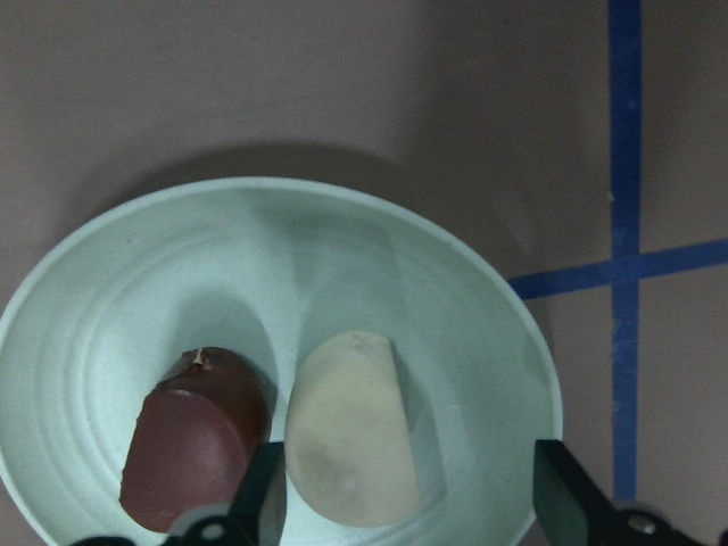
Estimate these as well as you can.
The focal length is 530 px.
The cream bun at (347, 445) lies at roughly 16.4 cm from the camera.
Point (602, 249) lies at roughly 18.6 cm from the camera.
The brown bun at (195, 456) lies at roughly 16.5 cm from the camera.
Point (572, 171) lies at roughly 17.5 cm from the camera.
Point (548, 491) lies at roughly 14.2 cm from the camera.
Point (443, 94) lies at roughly 16.5 cm from the camera.
